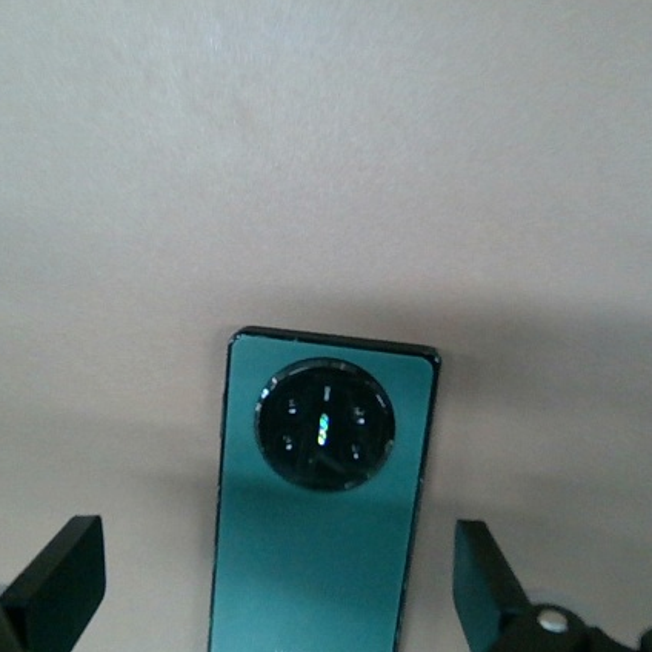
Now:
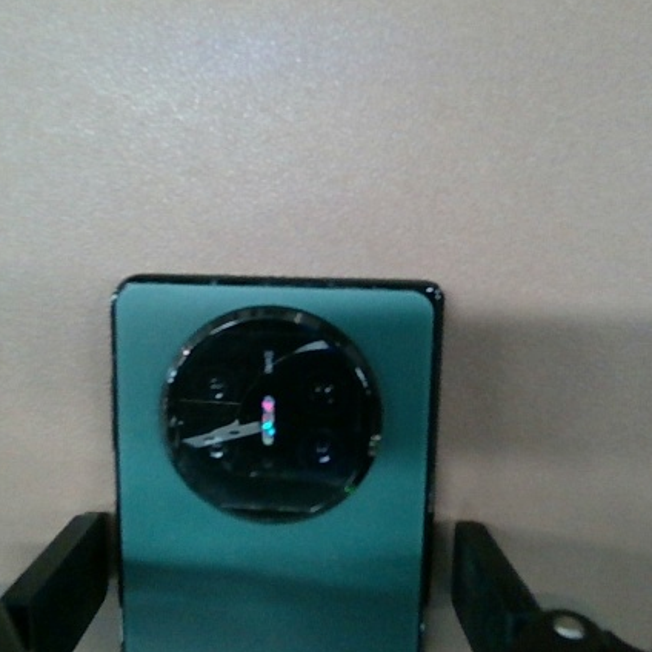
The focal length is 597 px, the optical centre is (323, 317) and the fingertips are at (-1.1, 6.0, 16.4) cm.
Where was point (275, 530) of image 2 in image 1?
[321, 496]
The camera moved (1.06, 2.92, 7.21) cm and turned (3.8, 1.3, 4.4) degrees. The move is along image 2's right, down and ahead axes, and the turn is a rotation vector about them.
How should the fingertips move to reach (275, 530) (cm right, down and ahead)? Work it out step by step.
Match in image 1: (321, 496)
Lens distortion: small
Without the rotation = (321, 496) rotated by (-3.8, -1.3, -4.4) degrees = (323, 540)
Shift in x = 323 − 275 = 48 px
Pixels from centre = 323 − 323 = 0 px
Depth = (focal length × move right − pixels from centre × move ahead) / shift = (597 × 1.06 − 0 × 7.21) / 48 = (632.82 − 0) / 48 = 632.82 / 48 = 13.2 cm
Right of the camera = (x − centre x) × depth / focal length = (275 − 323) × 13.2 / 597 = -1.1 cm
Down from the camera = (y − centre y) × depth / focal length = (530 − 317) × 13.2 / 597 = 4.7 cm
From the fingertips = (right, down, depth) − fingertips = (-1.1, 4.7, 13.2) − (-1.1, 6.0, 16.4) = (0.0, -1.3, -3.2) cm
If I closed now, would that point be between the fingertips? maybe
